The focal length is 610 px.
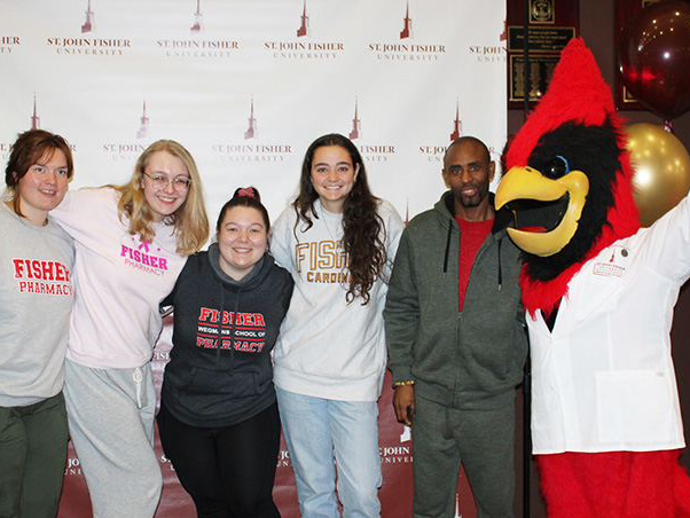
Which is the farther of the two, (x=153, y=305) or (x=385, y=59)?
(x=385, y=59)

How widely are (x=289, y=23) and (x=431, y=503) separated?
1.93 metres

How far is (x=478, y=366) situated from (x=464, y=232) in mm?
462

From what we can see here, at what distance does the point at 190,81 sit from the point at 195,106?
97 mm

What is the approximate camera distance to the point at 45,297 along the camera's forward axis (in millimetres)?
1823

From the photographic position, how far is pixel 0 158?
240 cm

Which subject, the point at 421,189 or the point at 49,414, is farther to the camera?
the point at 421,189

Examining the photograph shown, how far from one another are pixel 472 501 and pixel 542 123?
163cm

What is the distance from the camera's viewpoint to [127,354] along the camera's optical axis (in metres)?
1.94

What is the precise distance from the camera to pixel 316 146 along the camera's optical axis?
81.8 inches

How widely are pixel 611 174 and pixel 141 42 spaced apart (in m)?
1.84

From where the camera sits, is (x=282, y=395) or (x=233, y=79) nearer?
(x=282, y=395)

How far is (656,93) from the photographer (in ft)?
7.20

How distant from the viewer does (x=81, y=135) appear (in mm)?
2439

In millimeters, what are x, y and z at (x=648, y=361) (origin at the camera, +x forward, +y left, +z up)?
(1768, -882, -299)

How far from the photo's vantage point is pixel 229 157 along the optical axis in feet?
8.24

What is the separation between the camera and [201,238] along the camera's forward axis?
2.08m

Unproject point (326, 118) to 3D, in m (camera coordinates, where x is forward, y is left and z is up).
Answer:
(2.52, 0.08, 0.58)

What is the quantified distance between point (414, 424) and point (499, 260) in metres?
0.63

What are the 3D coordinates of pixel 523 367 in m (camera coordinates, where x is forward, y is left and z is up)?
(2.11, -0.62, -0.38)

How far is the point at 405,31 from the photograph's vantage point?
2.52 m
